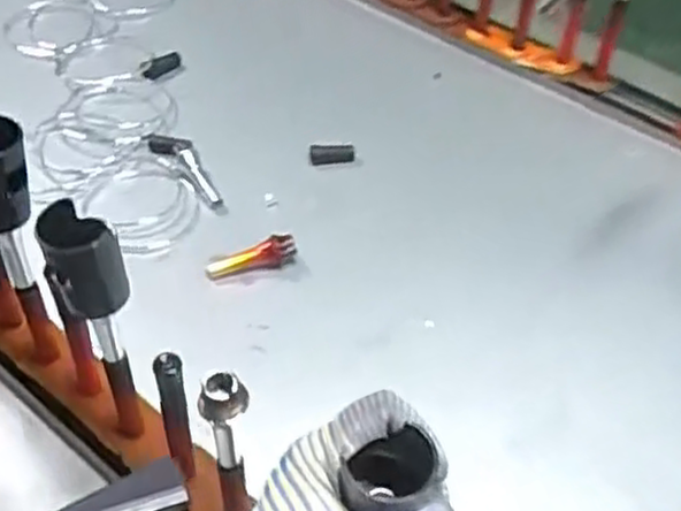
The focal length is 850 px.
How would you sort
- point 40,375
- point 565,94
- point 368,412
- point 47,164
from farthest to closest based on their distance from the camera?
point 565,94 > point 47,164 > point 40,375 > point 368,412

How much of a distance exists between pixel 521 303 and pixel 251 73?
0.446m

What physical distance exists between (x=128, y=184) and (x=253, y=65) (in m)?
0.256

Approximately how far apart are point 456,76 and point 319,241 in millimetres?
317

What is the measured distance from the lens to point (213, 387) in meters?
0.477

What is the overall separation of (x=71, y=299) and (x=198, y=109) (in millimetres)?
530

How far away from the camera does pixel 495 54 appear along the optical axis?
1.038 meters

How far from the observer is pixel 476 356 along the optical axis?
76.0 cm

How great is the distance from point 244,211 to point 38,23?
0.451m

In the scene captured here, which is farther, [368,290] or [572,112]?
[572,112]

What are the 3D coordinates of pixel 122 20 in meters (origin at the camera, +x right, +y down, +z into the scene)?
(-0.281, -0.303, 1.086)

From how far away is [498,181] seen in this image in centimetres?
88.6

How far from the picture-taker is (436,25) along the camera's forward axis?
1.073m

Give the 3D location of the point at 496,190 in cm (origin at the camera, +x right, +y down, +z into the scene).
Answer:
(15.9, -6.6, 87.5)

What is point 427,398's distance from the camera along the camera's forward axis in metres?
0.740

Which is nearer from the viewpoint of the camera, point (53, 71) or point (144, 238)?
point (144, 238)

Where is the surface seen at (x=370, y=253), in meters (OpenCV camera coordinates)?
(0.029, -0.002, 0.811)

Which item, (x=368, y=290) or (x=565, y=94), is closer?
(x=368, y=290)

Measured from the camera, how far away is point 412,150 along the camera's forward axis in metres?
0.931

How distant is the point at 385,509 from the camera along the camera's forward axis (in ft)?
1.241

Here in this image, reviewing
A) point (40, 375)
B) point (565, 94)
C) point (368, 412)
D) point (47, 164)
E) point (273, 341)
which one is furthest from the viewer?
point (565, 94)

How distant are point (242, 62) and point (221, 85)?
0.046 metres

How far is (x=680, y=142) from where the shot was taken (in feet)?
3.090
